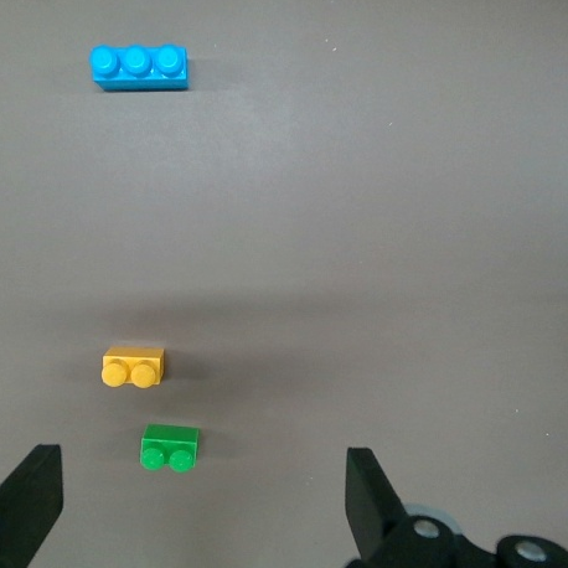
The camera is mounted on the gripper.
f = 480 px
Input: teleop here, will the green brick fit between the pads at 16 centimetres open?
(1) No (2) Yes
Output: 2
